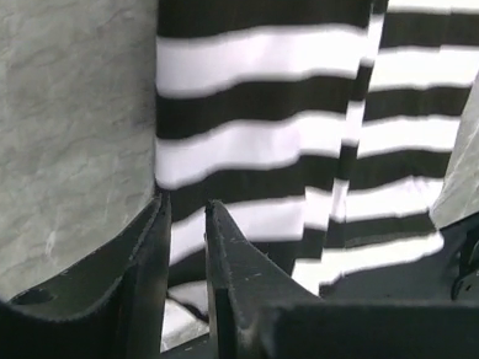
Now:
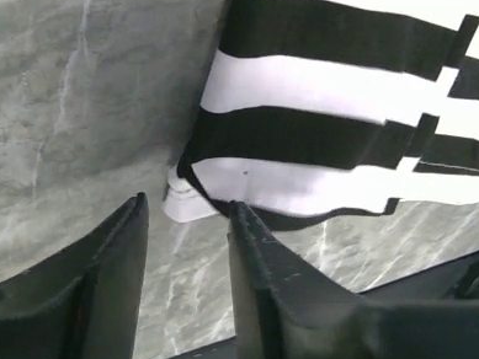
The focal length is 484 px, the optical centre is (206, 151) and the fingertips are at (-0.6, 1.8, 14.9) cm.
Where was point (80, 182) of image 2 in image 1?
[20, 183]
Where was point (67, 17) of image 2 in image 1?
out of view
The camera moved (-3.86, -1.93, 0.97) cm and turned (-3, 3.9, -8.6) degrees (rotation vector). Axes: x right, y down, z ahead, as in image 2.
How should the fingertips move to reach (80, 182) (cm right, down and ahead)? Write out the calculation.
Match in image 1: (20, 183)
Lens distortion: small
With the camera's turn undone = (20, 183) rotated by (3, -3.9, 8.6) degrees = (-20, 127)
Shift in x = -20 - 80 = -100 px
Pixels from centre = -20 - 206 = -226 px
Depth = (focal length × move right - pixels from centre × move ahead) / shift = (484 × (-3.86) - (-226) × 0.97) / (-100) = (-1868.24 - (-219.22)) / (-100) = -1649.02 / (-100) = 16.5 cm
Right of the camera = (x - centre x) × depth / focal length = (80 - 206) × 16.5 / 484 = -4.3 cm
Down from the camera = (y - centre y) × depth / focal length = (182 - 151) × 16.5 / 484 = 1.1 cm
From the fingertips = (right, down, depth) - fingertips = (-4.3, 1.1, 16.5) - (-0.6, 1.8, 14.9) = (-3.7, -0.7, 1.6) cm
Between the fingers? no
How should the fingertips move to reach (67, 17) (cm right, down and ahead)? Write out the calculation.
Match in image 1: out of view, so can't triangulate
Estimated depth ≈ 13.0 cm
Right of the camera = (x - centre x) × depth / focal length = (67 - 206) × 13.0 / 484 = -3.7 cm
Down from the camera = (y - centre y) × depth / focal length = (17 - 151) × 13.0 / 484 = -3.6 cm
From the fingertips = (right, down, depth) - fingertips = (-3.7, -3.6, 13.0) - (-0.6, 1.8, 14.9) = (-3.1, -5.4, -1.9) cm
Between the fingers? no
